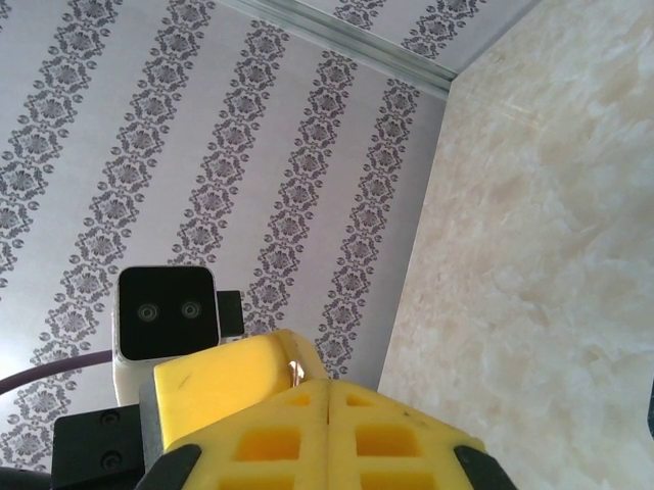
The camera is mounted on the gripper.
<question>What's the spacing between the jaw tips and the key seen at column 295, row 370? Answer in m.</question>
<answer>Around 0.011 metres, I'd say.</answer>
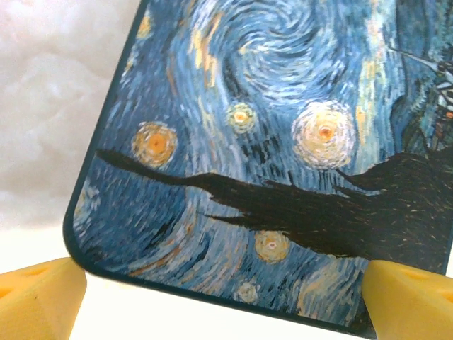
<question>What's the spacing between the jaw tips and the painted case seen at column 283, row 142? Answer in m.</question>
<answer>Around 0.049 metres, I'd say.</answer>
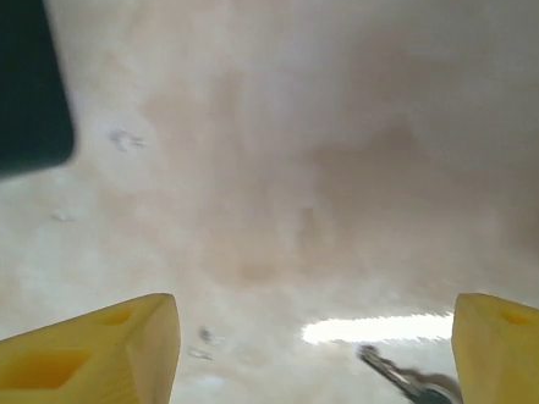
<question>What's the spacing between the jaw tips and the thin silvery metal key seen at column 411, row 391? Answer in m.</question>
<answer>Around 0.052 metres, I'd say.</answer>
